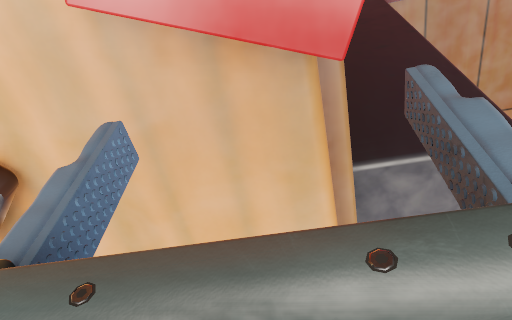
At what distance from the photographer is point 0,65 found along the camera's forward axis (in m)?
0.223

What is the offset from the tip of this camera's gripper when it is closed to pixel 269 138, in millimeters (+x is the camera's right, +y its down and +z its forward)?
(7, 3, 95)

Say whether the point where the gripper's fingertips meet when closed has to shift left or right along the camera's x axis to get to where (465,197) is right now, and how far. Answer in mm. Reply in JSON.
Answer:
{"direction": "right", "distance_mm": 53}

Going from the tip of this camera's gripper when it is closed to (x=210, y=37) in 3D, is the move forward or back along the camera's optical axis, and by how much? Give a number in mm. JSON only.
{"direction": "forward", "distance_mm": 58}

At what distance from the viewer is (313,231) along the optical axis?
0.216 feet

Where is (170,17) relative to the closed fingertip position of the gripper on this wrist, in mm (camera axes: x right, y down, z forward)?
(-40, -47, 18)

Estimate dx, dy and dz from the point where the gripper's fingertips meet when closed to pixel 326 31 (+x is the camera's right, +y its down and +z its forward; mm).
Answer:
(30, -41, 20)

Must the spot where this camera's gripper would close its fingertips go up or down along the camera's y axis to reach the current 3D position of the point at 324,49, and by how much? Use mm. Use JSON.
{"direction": "up", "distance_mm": 34}

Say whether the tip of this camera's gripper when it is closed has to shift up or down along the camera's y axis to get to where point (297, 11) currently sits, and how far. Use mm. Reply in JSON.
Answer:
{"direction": "up", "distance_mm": 48}

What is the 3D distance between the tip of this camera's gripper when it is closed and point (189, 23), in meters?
0.058

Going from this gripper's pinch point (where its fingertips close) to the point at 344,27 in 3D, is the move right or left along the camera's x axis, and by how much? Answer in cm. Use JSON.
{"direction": "right", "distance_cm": 3.8}

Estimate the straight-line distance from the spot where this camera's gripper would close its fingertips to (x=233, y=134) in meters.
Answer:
0.096

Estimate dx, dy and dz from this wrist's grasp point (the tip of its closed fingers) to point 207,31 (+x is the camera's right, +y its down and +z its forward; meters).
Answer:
(-0.024, -0.042, 0.022)

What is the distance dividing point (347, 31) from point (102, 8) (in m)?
0.110

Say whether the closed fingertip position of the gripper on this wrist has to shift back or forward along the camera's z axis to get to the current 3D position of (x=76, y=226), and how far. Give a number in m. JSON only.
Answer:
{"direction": "back", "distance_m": 0.037}

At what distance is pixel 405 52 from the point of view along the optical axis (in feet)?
1.887

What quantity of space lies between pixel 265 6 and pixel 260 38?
0.014m

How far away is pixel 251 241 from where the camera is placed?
67 mm

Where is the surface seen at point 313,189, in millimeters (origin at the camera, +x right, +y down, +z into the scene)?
(41, 21, 271)
